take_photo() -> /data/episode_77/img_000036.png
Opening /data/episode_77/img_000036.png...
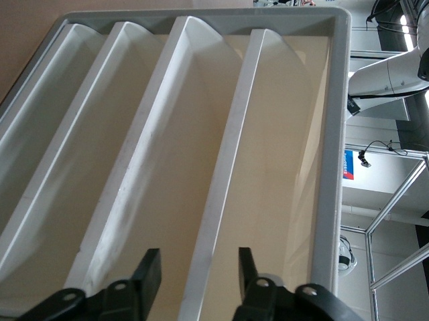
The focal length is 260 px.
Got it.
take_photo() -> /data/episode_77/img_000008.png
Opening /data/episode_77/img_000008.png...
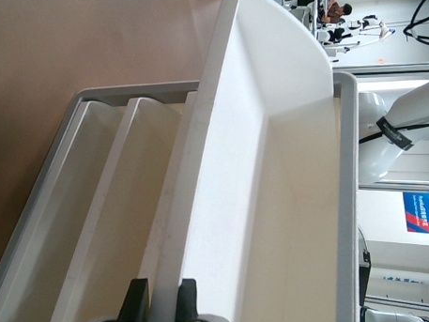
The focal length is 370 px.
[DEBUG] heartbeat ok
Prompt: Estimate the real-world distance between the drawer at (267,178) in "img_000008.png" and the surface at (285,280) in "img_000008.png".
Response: 3.6 inches

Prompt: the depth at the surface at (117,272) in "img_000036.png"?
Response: 6.8 inches

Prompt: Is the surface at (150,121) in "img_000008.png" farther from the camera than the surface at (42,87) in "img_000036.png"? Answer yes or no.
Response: yes

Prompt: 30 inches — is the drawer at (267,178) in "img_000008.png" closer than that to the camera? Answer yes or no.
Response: yes

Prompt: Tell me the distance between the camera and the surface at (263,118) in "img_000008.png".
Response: 13.5 inches

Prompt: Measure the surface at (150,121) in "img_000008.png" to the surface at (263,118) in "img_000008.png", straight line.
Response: 4.1 inches

